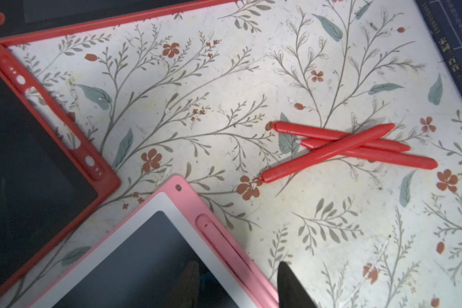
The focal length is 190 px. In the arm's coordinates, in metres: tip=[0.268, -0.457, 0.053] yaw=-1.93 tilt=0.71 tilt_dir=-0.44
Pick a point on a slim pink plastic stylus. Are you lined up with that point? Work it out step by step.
Slim pink plastic stylus: pixel (226, 247)
Spot straight below the gripper: (232, 256)
Offset right in the picture: about -0.004 m
Offset up in the picture: about 0.005 m
Picture right, in the arm's axes = (cos(yaw), sin(yaw)) = (cos(-1.93), sin(-1.93)) = (-0.352, -0.936)
Picture up, in the arm's axes = (-sin(yaw), cos(yaw)) = (0.936, -0.352)
Move = offset right * picture right + offset up * picture up = -0.004 * (-0.352, -0.936) + 0.005 * (0.936, -0.352) = (0.006, 0.002) m
Target = tip + move = (0.268, -0.457) + (0.006, 0.002) = (0.274, -0.455) m
Distance to move = sqrt(0.006^2 + 0.002^2) = 0.006 m
Lined up (within 0.02 m)? 0.006 < 0.02, so yes
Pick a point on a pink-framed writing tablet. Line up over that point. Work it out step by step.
Pink-framed writing tablet: pixel (170, 186)
Spot straight below the gripper: (232, 256)
Offset right in the picture: about -0.044 m
Offset up in the picture: about 0.043 m
Picture right, in the arm's axes = (cos(yaw), sin(yaw)) = (cos(-1.93), sin(-1.93)) = (-0.352, -0.936)
Picture up, in the arm's axes = (-sin(yaw), cos(yaw)) = (0.936, -0.352)
Move = offset right * picture right + offset up * picture up = -0.044 * (-0.352, -0.936) + 0.043 * (0.936, -0.352) = (0.056, 0.026) m
Target = tip + move = (0.268, -0.457) + (0.056, 0.026) = (0.324, -0.431) m
Distance to move = sqrt(0.056^2 + 0.026^2) = 0.062 m
Lined up before moving (within 0.02 m)? 0.062 >= 0.02, so no
